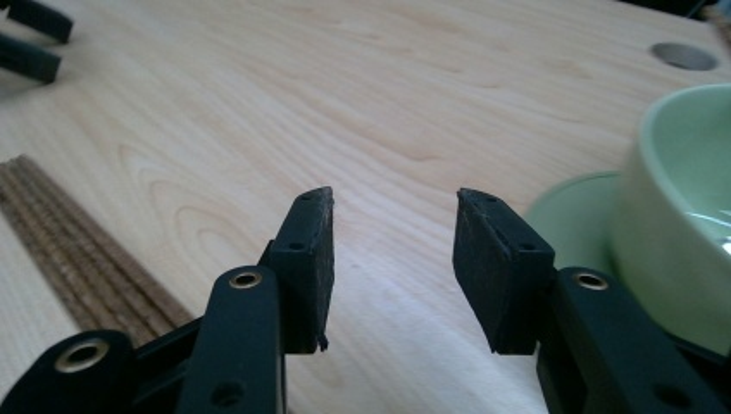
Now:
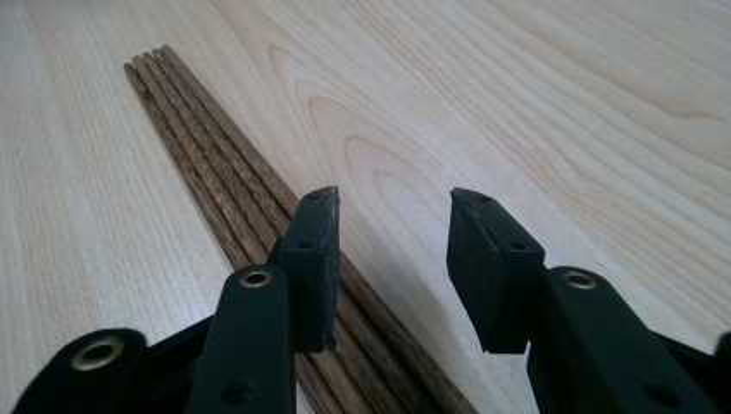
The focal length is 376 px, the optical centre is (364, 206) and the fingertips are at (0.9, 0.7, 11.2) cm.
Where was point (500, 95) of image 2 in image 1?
[297, 162]
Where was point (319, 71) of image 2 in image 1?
[160, 161]
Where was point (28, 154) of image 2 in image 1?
out of view
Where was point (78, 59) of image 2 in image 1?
out of view
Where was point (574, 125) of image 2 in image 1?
[348, 175]
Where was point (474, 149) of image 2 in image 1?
[275, 202]
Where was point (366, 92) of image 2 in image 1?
[197, 172]
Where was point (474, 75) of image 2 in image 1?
[280, 149]
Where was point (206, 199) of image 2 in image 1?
[52, 272]
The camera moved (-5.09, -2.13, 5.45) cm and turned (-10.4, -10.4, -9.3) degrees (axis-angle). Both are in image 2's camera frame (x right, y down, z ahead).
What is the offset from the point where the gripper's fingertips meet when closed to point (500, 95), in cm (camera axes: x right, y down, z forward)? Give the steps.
In image 1: (297, 162)
Lens distortion: small
Without the rotation = (297, 162) rotated by (10.4, 10.4, 9.3) degrees = (378, 87)
Parallax in x = 378 - 500 = -122 px
Pixels from centre = 378 - 364 = 14 px
Depth = (focal length * move right - pixels from centre * move ahead) / parallax = (376 * (-5.09) - 14 * 5.45) / (-122) = (-1913.84 - 76.3) / (-122) = -1990.14 / (-122) = 16.3 cm
Right of the camera = (x - centre x) * depth / focal length = (500 - 364) * 16.3 / 376 = 5.9 cm
Down from the camera = (y - centre y) * depth / focal length = (95 - 206) * 16.3 / 376 = -4.8 cm
From the fingertips = (right, down, depth) - fingertips = (5.9, -4.8, 16.3) - (0.9, 0.7, 11.2) = (5.0, -5.5, 5.1) cm
Would the fingertips close on that exact spot? no
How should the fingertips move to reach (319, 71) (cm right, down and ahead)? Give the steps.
In image 1: (160, 161)
Lens distortion: small
Without the rotation = (160, 161) rotated by (10.4, 10.4, 9.3) degrees = (249, 69)
Parallax in x = 249 - 319 = -70 px
Pixels from centre = 249 - 364 = -115 px
Depth = (focal length * move right - pixels from centre * move ahead) / parallax = (376 * (-5.09) - (-115) * 5.45) / (-70) = (-1913.84 - (-626.75)) / (-70) = -1287.09 / (-70) = 18.4 cm
Right of the camera = (x - centre x) * depth / focal length = (319 - 364) * 18.4 / 376 = -2.2 cm
Down from the camera = (y - centre y) * depth / focal length = (71 - 206) * 18.4 / 376 = -6.6 cm
From the fingertips = (right, down, depth) - fingertips = (-2.2, -6.6, 18.4) - (0.9, 0.7, 11.2) = (-3.1, -7.3, 7.2) cm
Would the fingertips close on that exact spot? no
